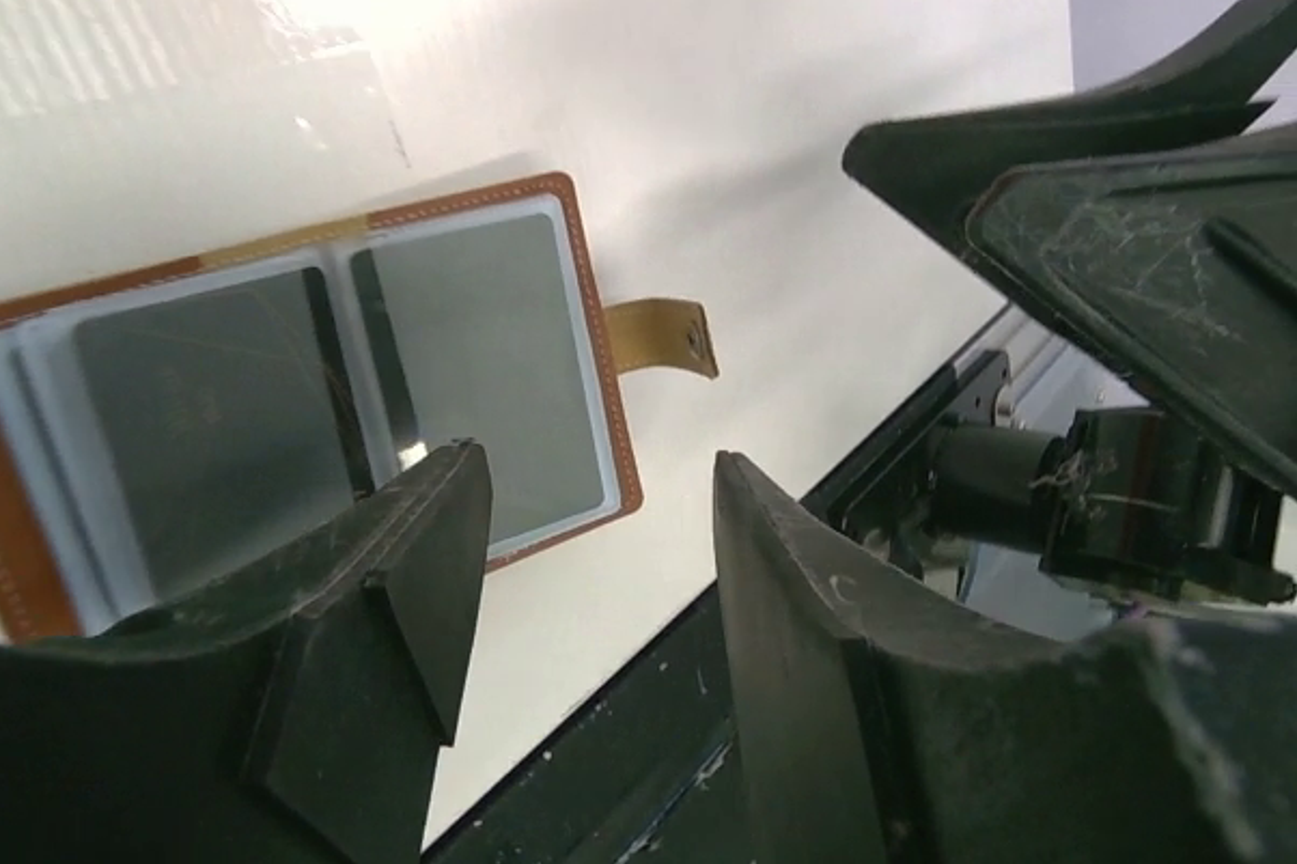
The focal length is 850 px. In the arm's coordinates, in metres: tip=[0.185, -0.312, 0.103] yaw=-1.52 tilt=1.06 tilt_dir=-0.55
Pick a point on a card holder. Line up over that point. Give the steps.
Card holder: pixel (134, 434)
Where the gripper would land: (363, 411)
Error right in the image ~ -0.051 m
Error up in the image ~ 0.000 m
Image right, in the arm's axes = (cos(yaw), sin(yaw)) = (cos(-1.52), sin(-1.52)) = (0.051, -0.999)
Image up, in the arm's axes = (-sin(yaw), cos(yaw)) = (0.999, 0.051)
Move = error right * image right + error up * image up = -0.051 * (0.051, -0.999) + 0.000 * (0.999, 0.051) = (-0.003, 0.051) m
Goal = tip + move = (0.185, -0.312) + (-0.003, 0.051) = (0.182, -0.261) m
Length of the move = sqrt((-0.003)**2 + 0.051**2) = 0.051 m
Already lined up (within 0.02 m)? 0.051 >= 0.02, so no
